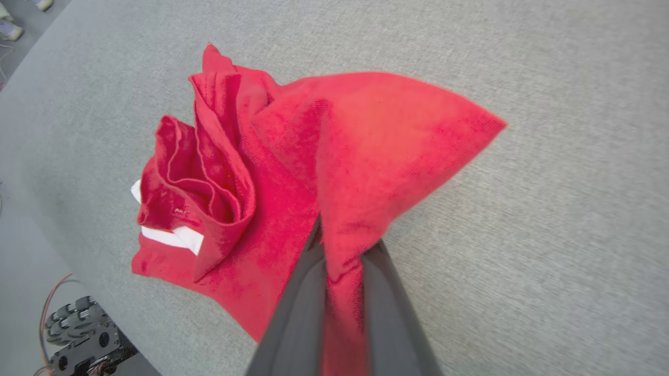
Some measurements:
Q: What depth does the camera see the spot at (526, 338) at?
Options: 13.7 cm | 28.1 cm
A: 13.7 cm
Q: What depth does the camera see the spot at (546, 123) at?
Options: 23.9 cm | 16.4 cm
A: 16.4 cm
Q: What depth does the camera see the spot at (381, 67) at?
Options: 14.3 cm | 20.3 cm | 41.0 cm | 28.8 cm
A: 20.3 cm
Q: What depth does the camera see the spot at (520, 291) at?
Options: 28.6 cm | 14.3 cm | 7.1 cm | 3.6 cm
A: 14.3 cm
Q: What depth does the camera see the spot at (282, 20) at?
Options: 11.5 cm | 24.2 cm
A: 24.2 cm
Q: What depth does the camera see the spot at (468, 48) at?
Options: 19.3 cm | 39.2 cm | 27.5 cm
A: 19.3 cm
